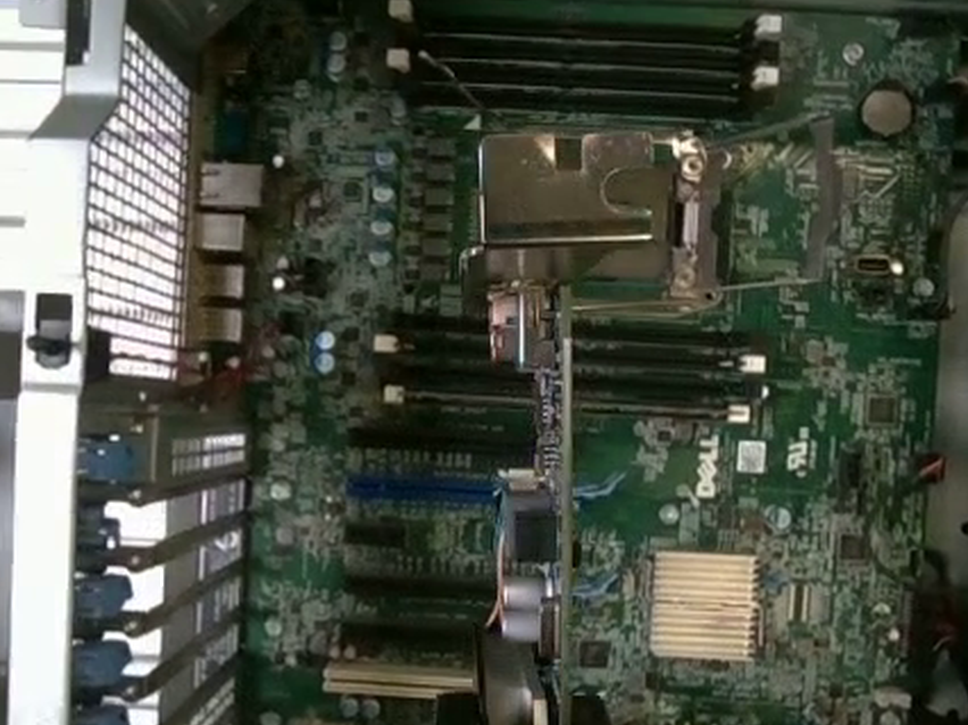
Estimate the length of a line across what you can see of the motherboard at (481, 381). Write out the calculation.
True span ~ 29.6 cm
Endpoints: (213, 371), (933, 398)
Span in the image = sqrt((933 - 213)**2 + (398 - 371)**2) = 721 px
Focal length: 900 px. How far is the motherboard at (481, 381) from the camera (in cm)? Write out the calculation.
Depth = focal length * true span / span in the image = 900 * 29.6 / 721 = 36.9 cm
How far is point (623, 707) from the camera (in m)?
0.377
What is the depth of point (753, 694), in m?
0.374
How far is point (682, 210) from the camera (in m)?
0.363
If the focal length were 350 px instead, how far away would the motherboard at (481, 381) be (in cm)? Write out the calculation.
Depth = focal length * true span / span in the image = 350 * 29.6 / 721 = 14.4 cm
